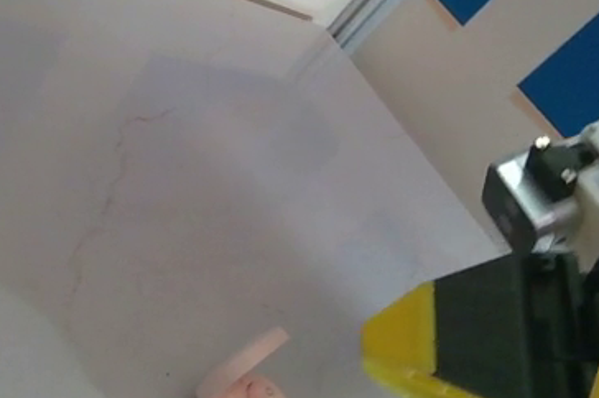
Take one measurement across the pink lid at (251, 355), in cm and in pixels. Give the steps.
Real size ≈ 5.2 cm
Edge pixels: (198, 397), (283, 330)
Size in the image = √((283 − 198)² + (397 − 330)²) = 108 px
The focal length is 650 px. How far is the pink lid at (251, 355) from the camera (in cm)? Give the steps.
Distance = focal length × real size / size in the image = 650 × 5.2 / 108 = 31.3 cm
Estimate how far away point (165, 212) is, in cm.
41.2
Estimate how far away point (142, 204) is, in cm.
40.4
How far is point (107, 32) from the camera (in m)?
0.52
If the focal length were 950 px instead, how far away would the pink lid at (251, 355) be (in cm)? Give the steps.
Distance = focal length × real size / size in the image = 950 × 5.2 / 108 = 45.7 cm
